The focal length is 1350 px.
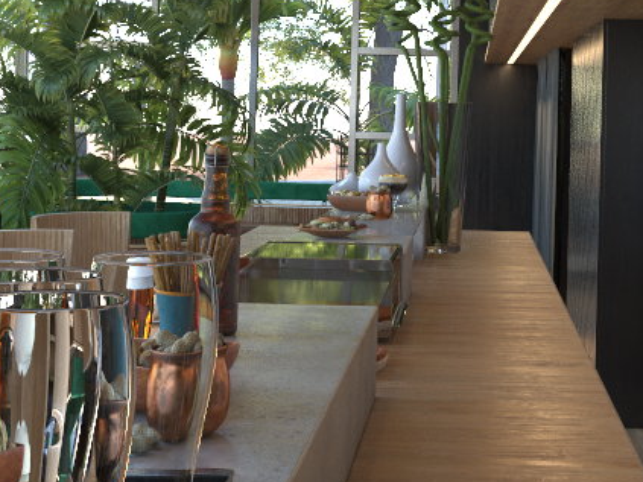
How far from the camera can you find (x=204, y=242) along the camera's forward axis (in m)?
1.80

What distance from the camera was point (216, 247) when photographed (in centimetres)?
183

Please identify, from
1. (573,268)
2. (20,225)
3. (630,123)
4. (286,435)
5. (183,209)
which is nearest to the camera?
(286,435)

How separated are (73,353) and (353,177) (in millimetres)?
3930

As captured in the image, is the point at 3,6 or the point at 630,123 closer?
the point at 630,123

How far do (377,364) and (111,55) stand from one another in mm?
6746

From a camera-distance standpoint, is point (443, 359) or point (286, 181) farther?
point (286, 181)

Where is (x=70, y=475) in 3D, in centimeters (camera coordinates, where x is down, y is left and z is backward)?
(13, 14, -83)

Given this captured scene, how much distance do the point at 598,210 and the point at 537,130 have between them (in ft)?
16.5

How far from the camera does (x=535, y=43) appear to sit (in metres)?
8.95

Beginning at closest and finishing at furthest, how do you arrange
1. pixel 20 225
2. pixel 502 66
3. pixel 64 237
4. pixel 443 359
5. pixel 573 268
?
pixel 443 359 → pixel 64 237 → pixel 573 268 → pixel 20 225 → pixel 502 66

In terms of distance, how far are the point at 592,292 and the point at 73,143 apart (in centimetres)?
423

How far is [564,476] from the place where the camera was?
1.82 metres

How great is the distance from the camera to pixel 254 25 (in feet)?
42.7

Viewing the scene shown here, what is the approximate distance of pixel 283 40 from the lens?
1307cm

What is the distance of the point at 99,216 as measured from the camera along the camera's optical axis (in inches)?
213

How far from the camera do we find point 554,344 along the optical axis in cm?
285

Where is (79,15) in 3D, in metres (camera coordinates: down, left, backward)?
(-1.53, 1.63, -9.30)

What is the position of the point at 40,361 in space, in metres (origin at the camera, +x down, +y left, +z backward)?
(0.07, 0.16, -0.82)

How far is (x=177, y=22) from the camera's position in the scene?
9.56 m

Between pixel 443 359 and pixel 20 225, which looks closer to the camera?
pixel 443 359

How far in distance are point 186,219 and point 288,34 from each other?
439 cm

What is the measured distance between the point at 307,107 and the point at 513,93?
6.53ft
